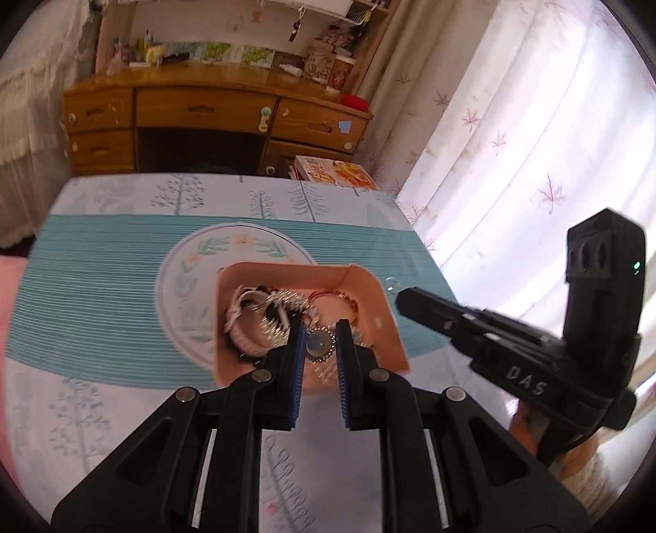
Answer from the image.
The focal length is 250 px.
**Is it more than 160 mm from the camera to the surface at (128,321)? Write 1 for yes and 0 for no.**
1

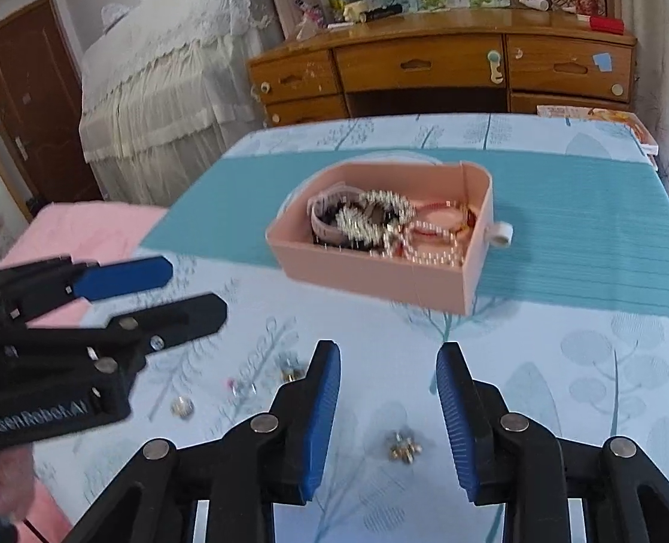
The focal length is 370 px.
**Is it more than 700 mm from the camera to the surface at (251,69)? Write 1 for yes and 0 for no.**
1

